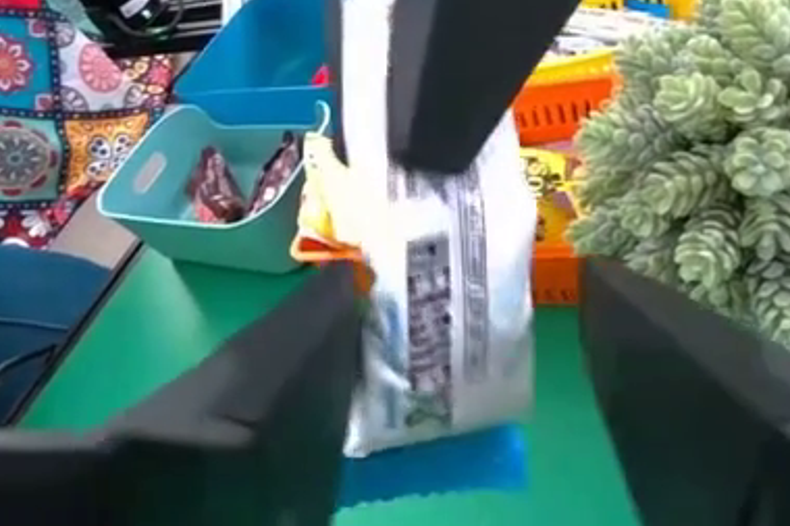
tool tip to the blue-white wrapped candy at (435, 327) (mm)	11
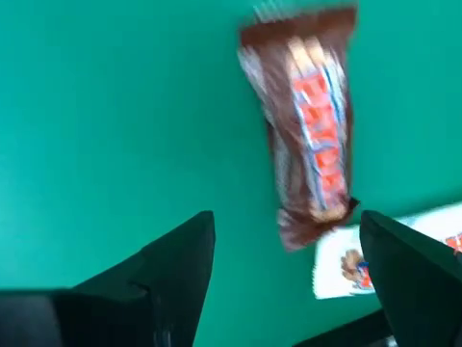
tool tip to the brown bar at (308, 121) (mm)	41
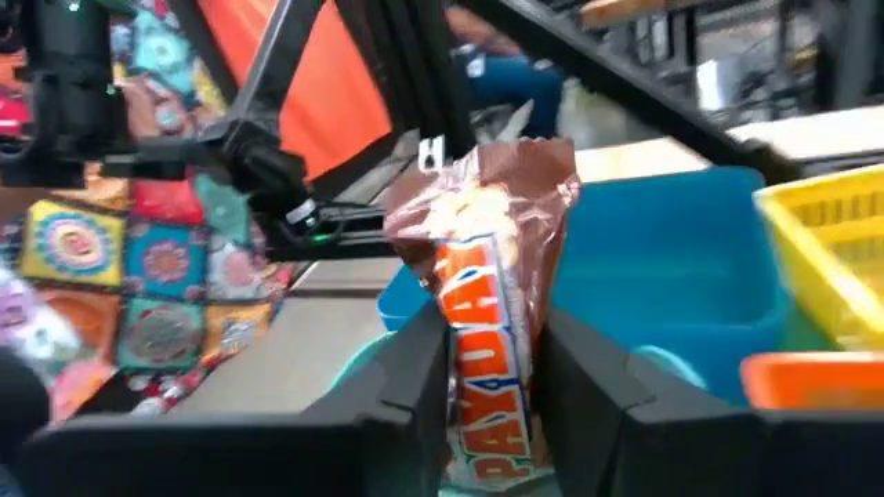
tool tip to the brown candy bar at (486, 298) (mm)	27
